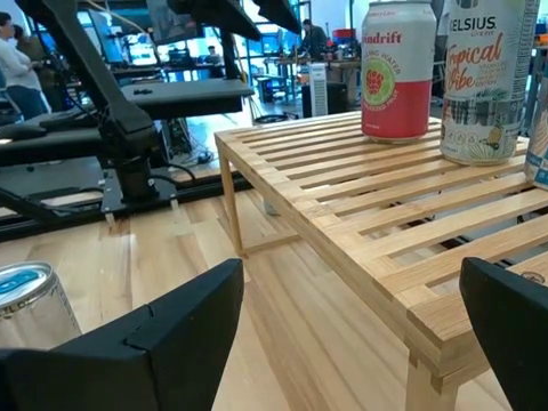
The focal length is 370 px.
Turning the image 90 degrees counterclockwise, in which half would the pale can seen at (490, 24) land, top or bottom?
top
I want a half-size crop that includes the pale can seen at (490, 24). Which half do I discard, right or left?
left
